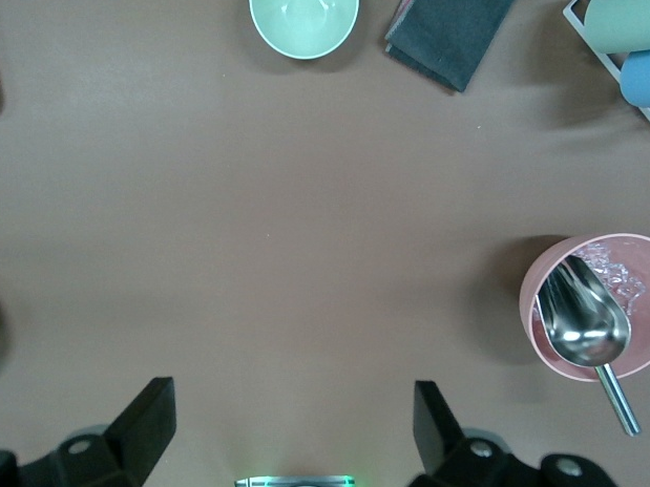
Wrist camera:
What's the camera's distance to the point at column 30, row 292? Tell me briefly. Somewhere near 58 centimetres.
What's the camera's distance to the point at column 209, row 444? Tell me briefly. Somewhere near 65 centimetres.
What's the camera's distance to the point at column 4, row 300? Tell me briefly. Somewhere near 58 centimetres.
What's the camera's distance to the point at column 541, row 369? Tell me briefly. Somewhere near 62 centimetres.
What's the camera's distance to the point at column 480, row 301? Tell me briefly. Somewhere near 59 centimetres.
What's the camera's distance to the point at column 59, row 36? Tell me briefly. Somewhere near 50 centimetres.
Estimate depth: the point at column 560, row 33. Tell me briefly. Close to 50 centimetres.
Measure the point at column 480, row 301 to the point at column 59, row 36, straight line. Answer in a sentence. I get 66 centimetres.
